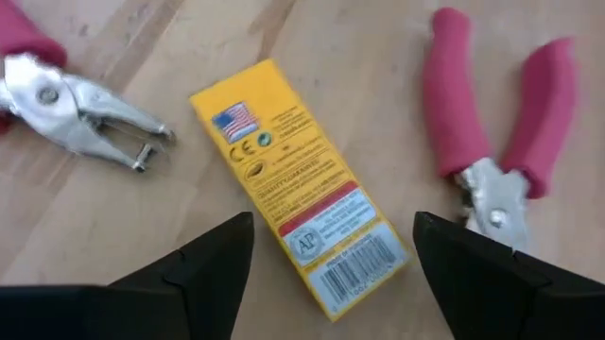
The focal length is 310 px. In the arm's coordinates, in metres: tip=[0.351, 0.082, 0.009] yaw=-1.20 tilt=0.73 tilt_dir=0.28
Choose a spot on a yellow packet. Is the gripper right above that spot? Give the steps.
Yellow packet: at (302, 193)
Spot straight below the gripper: (333, 222)
Gap right in the image ~ -0.011 m
Gap up in the image ~ 0.011 m
Image right, in the arm's axes = (cos(yaw), sin(yaw)) = (cos(-1.20), sin(-1.20)) = (0.362, -0.932)
Image up, in the arm's axes = (-sin(yaw), cos(yaw)) = (0.932, 0.362)
Move = gap right * image right + gap up * image up = -0.011 * (0.362, -0.932) + 0.011 * (0.932, 0.362) = (0.006, 0.014) m
Goal = tip + move = (0.351, 0.082) + (0.006, 0.014) = (0.357, 0.096) m
Distance to move = sqrt(0.006**2 + 0.014**2) = 0.015 m
Lined up (within 0.02 m)? 0.015 < 0.02, so yes
